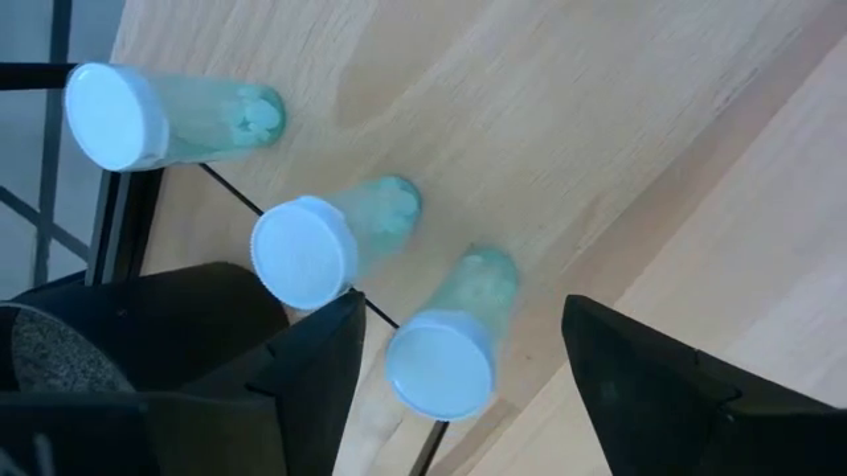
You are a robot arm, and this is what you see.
**Question:** In a straight line, how far is the medicine bottles at pixel (x=444, y=347) from the fingertips? Reply in plain English.
**Answer:** The medicine bottles at pixel (x=444, y=347) sits 0.7 inches from the gripper's fingertips.

